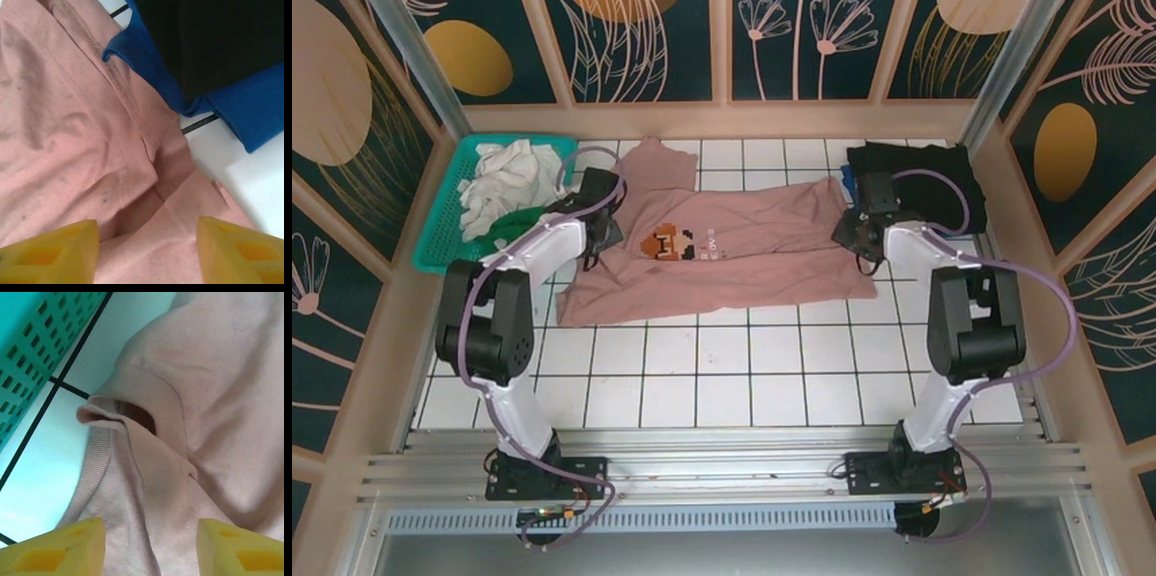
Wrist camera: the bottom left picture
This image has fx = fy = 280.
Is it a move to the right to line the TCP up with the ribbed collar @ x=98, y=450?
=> No
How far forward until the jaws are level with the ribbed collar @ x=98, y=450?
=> 8.0 cm
